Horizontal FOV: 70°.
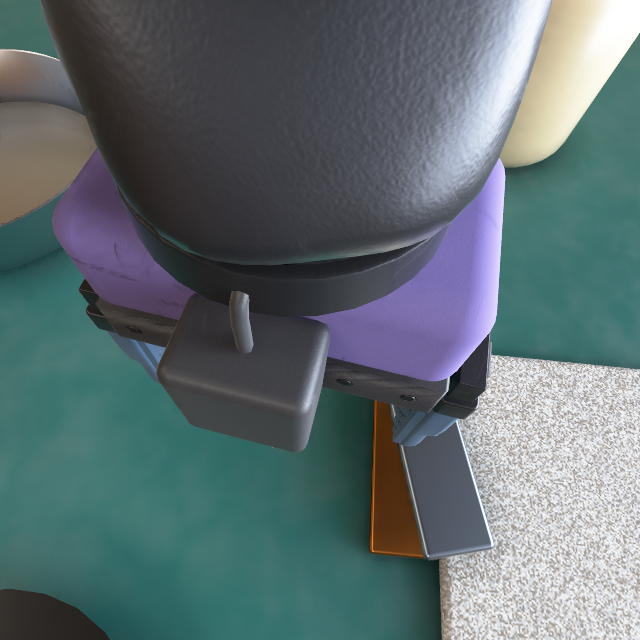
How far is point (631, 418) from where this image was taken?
37.4 cm

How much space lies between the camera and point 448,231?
0.094 meters

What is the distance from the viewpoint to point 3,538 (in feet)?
1.051

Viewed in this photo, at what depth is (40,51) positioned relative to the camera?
580 millimetres

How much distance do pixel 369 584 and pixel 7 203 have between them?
48.1 centimetres

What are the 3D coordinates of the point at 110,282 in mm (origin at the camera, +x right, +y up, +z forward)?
(-48, 9, 104)

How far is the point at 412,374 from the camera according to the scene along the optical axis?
10.8 cm

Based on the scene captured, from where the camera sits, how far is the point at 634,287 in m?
0.453

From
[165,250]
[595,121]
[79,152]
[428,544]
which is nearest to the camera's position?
[165,250]

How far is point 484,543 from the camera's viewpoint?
0.304 m

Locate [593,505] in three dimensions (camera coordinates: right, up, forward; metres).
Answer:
(0.205, -0.139, 0.340)

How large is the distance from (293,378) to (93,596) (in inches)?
12.48

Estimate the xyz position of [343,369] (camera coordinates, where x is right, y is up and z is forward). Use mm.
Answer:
(6, -13, 117)

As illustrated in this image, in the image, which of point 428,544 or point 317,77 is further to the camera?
point 428,544

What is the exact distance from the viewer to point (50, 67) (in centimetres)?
48.9

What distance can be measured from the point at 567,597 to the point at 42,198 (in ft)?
1.867

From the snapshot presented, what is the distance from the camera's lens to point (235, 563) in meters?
0.320

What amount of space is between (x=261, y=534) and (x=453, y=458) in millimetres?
150

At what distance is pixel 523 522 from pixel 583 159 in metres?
0.428

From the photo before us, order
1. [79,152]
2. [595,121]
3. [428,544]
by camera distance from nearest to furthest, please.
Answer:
1. [428,544]
2. [79,152]
3. [595,121]

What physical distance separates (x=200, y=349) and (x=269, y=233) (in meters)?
0.037

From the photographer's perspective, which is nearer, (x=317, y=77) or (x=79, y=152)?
(x=317, y=77)

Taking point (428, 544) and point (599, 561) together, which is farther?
point (599, 561)
